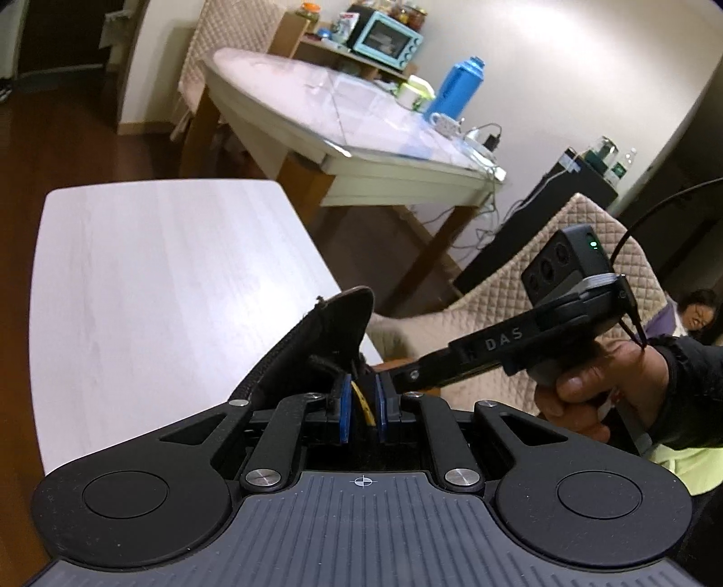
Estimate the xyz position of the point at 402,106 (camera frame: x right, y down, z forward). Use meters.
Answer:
(0.157, -0.748, 1.189)

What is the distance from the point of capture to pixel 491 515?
0.160 ft

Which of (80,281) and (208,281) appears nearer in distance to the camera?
(80,281)

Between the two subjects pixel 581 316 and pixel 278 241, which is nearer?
pixel 581 316

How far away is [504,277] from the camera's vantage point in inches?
37.49

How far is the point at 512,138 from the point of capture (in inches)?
58.28

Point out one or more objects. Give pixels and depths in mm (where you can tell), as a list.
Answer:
- person (698, 311)
- dining table (338, 117): 706 mm
- blue flask (457, 86): 1076 mm
- quilted chair (497, 301): 960 mm
- yellow tag (364, 402)
- white table (157, 280): 329 mm

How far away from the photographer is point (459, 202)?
3.824 ft

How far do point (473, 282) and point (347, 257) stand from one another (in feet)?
2.042

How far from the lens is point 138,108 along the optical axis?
1402 millimetres

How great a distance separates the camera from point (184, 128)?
3.697ft

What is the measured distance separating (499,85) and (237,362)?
6.126 feet

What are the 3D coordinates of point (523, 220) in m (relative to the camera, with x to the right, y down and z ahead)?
(0.688, -0.324, 1.312)

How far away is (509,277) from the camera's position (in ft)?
3.090

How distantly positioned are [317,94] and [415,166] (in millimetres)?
331

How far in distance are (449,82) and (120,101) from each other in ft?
5.879

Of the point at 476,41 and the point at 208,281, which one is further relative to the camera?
the point at 476,41

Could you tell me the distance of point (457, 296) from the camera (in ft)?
5.507
